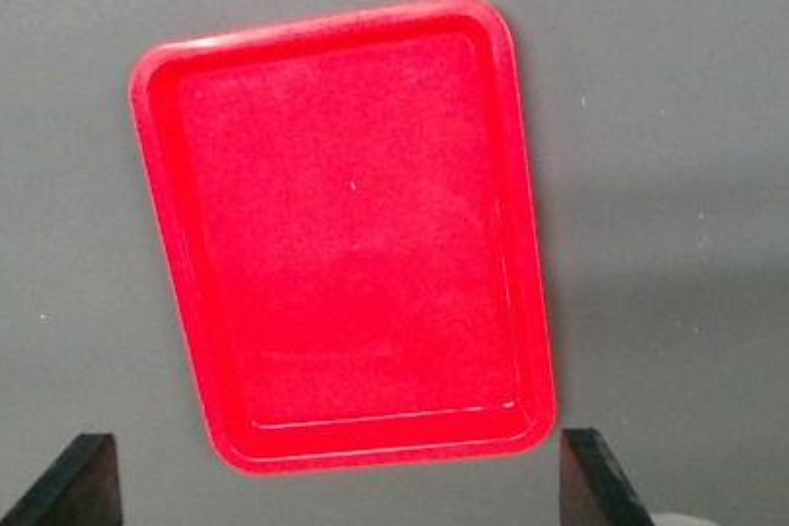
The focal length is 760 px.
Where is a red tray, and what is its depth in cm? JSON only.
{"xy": [338, 158], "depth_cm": 54.3}
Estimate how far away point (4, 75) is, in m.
0.56
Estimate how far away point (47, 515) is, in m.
0.12
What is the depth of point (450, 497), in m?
0.60
